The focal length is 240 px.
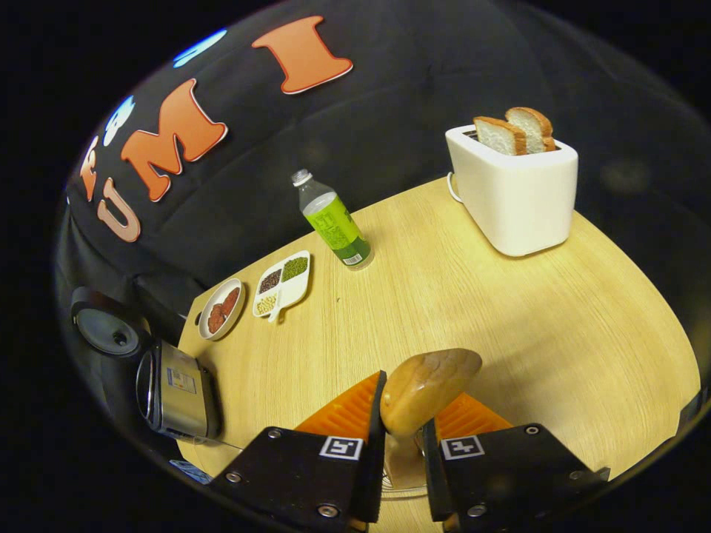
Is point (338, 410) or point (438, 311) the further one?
point (438, 311)

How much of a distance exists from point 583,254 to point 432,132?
44.0 cm

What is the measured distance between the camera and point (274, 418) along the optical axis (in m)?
0.283

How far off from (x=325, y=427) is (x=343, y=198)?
0.574m

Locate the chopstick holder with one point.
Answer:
(398, 482)

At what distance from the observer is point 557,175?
15.8 cm

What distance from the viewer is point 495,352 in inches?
8.21

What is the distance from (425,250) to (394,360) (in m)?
0.205

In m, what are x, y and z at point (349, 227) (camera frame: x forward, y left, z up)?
(0.371, 0.010, 0.069)

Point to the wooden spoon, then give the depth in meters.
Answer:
[429, 385], 0.084 meters

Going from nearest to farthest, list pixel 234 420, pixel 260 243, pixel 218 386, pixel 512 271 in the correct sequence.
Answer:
pixel 512 271, pixel 234 420, pixel 218 386, pixel 260 243

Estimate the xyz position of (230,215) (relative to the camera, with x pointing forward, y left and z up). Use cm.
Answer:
(59.9, 36.3, 16.3)

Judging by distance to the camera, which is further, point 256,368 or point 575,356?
point 256,368

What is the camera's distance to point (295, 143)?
1.552 ft

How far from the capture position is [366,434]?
0.076 m

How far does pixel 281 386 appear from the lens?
1.066ft

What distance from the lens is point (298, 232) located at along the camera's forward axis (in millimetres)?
655

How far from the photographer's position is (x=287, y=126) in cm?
44.1

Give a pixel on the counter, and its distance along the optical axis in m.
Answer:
[516, 326], 0.214 m

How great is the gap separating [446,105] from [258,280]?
0.677 meters
